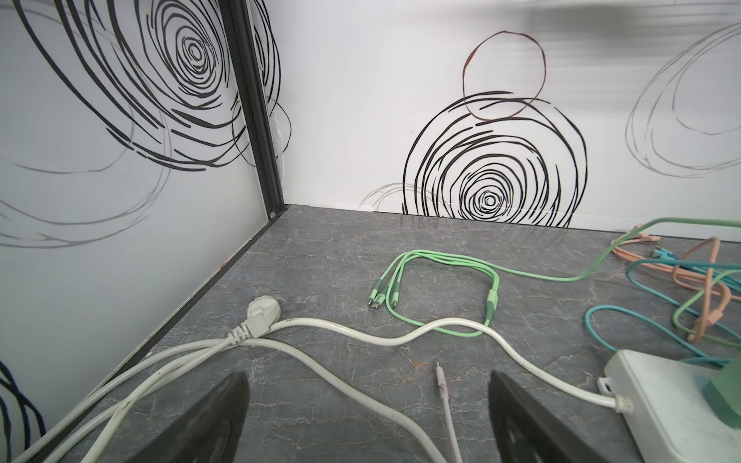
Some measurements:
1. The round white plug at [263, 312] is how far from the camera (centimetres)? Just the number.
25.4
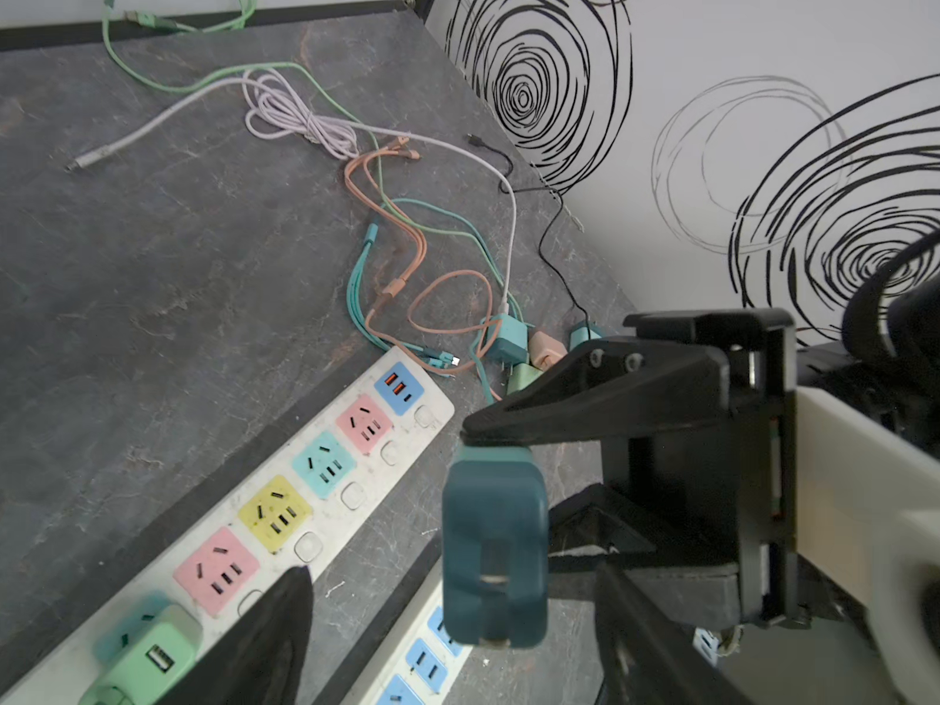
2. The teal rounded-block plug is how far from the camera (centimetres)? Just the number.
9.7
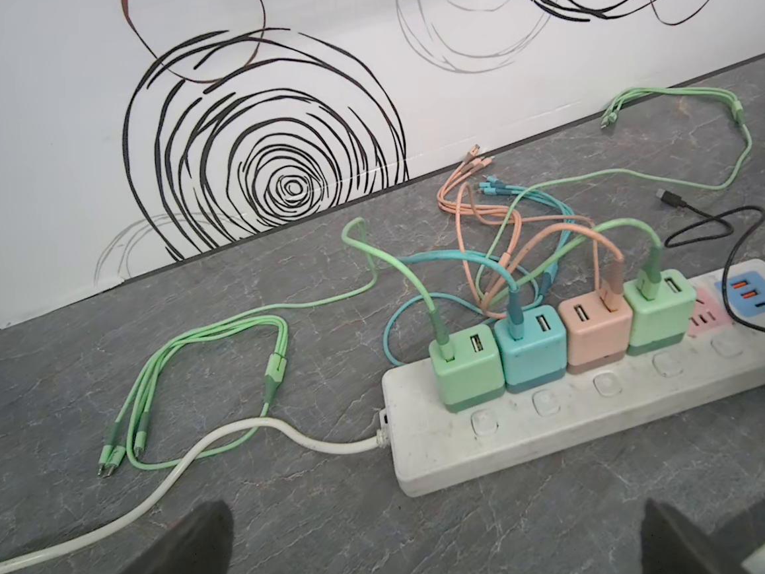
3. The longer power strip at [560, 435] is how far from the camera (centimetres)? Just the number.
27.7
